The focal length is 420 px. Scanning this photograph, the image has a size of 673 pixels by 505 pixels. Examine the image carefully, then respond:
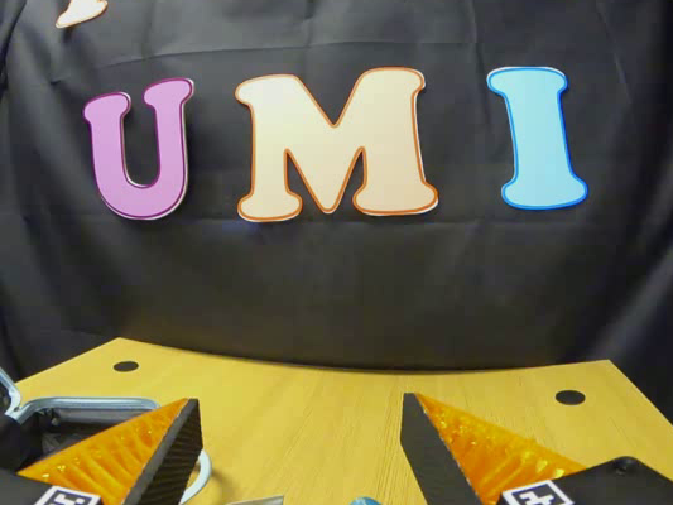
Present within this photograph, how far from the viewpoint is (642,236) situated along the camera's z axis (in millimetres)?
670

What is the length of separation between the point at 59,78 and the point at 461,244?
1039mm

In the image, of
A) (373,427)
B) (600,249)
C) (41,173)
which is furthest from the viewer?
(41,173)

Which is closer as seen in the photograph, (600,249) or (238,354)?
(600,249)

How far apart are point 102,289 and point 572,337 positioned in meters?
1.028

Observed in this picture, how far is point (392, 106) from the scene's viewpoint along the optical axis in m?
0.705

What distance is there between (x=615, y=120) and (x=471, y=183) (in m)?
0.375

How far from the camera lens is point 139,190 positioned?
74.7 cm

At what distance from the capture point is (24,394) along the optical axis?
537 millimetres

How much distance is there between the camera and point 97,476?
82mm

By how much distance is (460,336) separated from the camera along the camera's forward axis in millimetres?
731

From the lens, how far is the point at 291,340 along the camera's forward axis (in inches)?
30.43

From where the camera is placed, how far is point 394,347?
2.462ft

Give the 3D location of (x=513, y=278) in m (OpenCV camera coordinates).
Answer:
(0.329, 0.058, 0.699)

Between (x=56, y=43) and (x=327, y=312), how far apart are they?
105.2 cm

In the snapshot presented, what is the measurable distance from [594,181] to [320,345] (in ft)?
2.138

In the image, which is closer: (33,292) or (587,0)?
(587,0)

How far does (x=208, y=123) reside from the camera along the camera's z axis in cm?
73.5

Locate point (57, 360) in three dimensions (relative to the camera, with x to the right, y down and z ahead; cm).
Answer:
(-73.3, 34.5, 85.7)

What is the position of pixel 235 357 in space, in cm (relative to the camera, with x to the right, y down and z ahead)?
(-20.8, 25.4, 80.5)

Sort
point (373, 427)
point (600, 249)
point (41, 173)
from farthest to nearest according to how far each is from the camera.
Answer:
point (41, 173), point (600, 249), point (373, 427)

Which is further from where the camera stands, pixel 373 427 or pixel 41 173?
pixel 41 173

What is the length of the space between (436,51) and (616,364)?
850 mm
